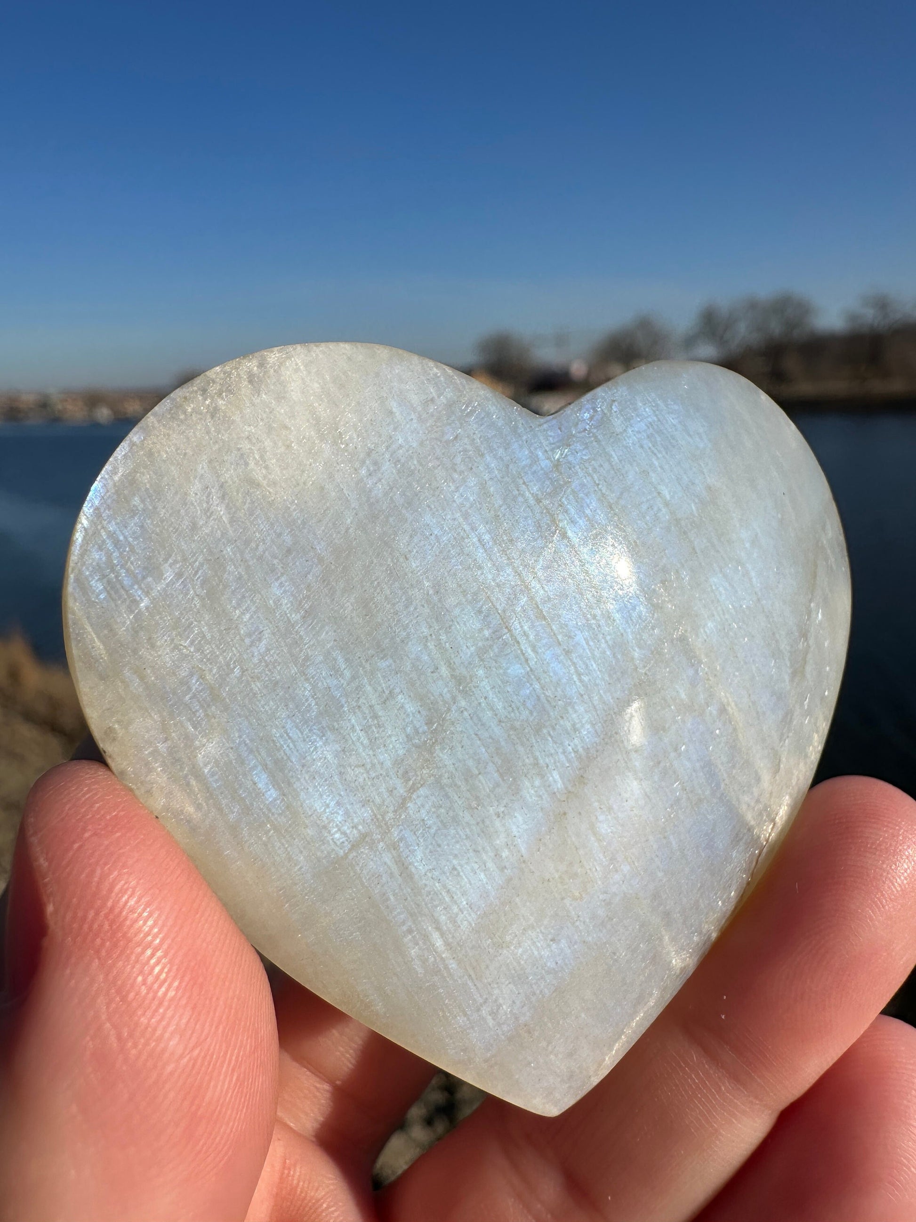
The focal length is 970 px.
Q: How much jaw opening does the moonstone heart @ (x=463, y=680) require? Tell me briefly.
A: The moonstone heart @ (x=463, y=680): about 6.6 cm.
